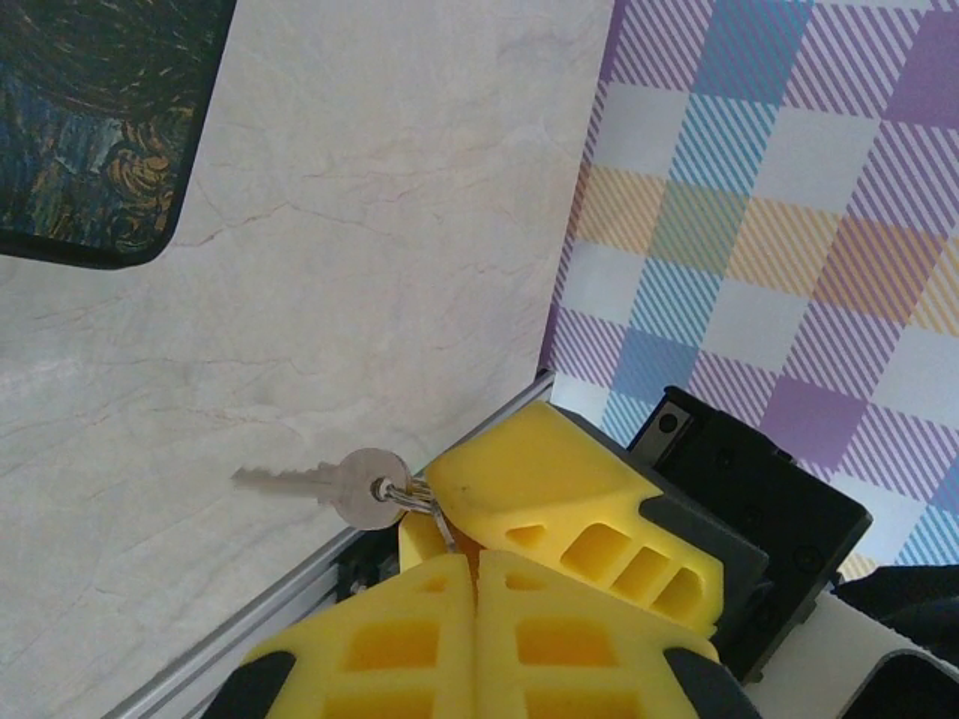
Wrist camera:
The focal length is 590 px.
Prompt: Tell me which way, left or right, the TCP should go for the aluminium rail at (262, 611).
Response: Left.

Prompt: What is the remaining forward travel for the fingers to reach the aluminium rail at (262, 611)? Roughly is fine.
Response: 21 cm.

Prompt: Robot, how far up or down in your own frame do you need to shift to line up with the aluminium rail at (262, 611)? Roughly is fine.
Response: Down by 24 cm.

